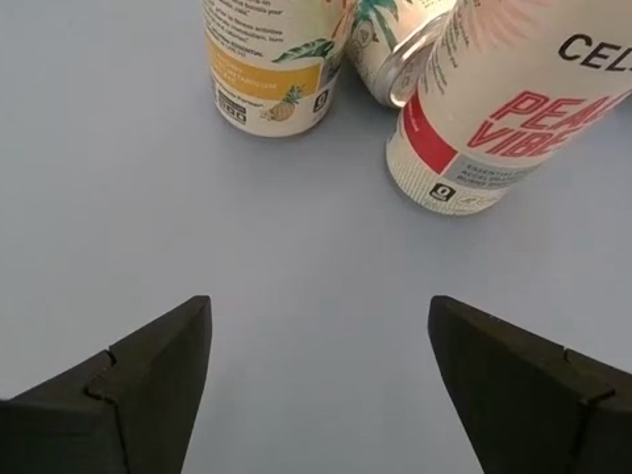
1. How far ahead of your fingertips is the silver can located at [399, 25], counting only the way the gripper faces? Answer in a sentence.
The forward offset of the silver can located at [399, 25] from the gripper's fingertips along the tool axis is 9.0 cm.
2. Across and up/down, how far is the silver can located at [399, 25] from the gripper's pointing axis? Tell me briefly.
You'd move 3.6 cm to the right and 7.8 cm up.
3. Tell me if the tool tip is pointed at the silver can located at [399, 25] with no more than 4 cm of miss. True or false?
False
